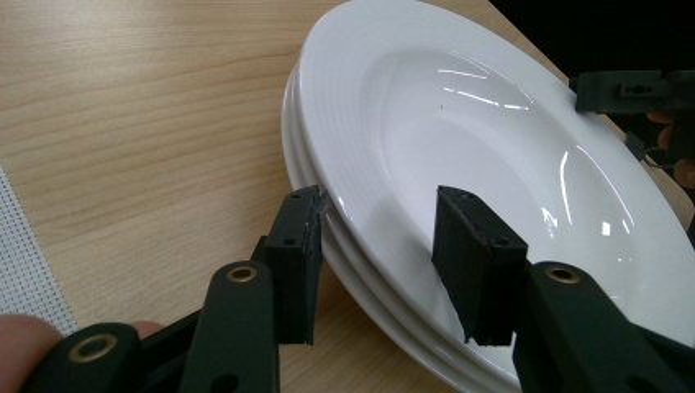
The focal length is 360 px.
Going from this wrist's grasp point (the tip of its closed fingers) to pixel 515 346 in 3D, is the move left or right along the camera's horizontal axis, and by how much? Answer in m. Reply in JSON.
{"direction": "right", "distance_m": 0.025}

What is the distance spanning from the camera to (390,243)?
0.097 m

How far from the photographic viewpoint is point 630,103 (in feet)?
0.678

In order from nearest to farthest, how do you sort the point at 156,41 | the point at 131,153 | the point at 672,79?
1. the point at 131,153
2. the point at 156,41
3. the point at 672,79

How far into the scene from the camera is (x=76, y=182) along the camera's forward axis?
12.6cm

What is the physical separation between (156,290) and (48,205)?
0.046 metres

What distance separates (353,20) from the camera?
16.5 centimetres

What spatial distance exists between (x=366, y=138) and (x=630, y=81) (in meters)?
0.182

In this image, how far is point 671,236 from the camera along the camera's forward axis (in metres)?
0.188

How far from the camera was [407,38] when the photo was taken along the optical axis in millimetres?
184

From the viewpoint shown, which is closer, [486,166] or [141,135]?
[141,135]

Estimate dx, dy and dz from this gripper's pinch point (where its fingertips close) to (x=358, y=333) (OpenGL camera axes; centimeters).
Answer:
(-0.6, -4.7, -2.7)

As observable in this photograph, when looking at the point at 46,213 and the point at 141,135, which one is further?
the point at 141,135

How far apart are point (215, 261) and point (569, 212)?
0.635ft

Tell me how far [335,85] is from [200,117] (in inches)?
2.87

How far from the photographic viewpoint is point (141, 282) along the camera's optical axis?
4.65 inches

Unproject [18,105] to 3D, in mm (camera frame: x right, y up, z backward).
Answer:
(-122, 34, -132)

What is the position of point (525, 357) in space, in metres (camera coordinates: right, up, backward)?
(0.035, -0.032, -0.069)

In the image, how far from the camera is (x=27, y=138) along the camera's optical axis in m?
0.127

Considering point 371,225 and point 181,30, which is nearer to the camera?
point 371,225

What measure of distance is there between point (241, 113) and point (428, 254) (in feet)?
0.394

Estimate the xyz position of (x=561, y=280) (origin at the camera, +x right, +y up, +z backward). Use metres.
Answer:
(0.040, -0.016, -0.065)

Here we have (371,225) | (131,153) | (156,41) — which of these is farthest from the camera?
(156,41)

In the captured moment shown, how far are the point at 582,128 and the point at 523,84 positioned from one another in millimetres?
45

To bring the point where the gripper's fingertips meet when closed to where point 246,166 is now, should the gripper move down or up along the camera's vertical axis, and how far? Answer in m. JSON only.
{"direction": "up", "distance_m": 0.020}

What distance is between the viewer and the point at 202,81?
0.578 ft

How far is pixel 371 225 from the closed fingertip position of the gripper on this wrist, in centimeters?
1.6
